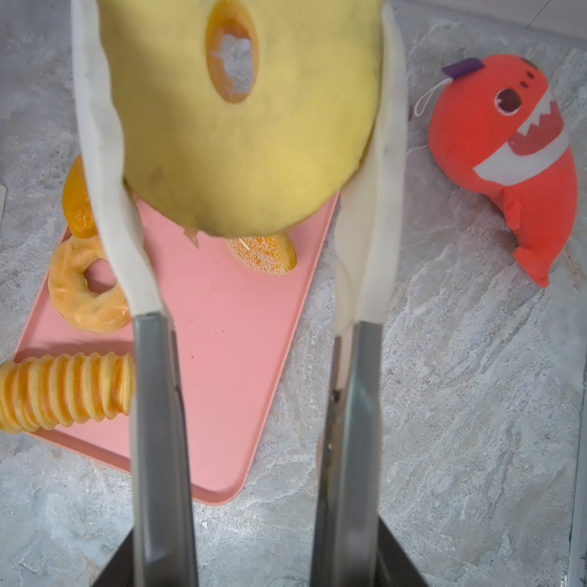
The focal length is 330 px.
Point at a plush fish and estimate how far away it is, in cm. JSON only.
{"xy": [499, 135], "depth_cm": 31.0}
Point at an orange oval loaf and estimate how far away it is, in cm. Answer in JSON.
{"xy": [51, 391], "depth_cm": 31.4}
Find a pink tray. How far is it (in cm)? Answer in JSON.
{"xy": [236, 309], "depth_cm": 36.9}
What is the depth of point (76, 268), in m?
0.35
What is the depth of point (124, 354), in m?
0.36
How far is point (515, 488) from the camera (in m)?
0.36
